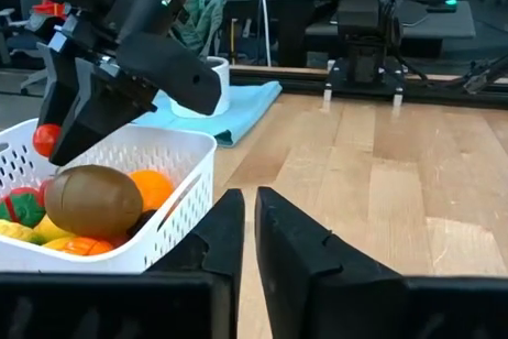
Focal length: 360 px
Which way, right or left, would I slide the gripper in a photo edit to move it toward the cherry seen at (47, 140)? left
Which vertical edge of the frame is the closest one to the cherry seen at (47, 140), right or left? left
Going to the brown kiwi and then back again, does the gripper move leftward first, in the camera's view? yes
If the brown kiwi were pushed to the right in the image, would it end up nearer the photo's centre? yes
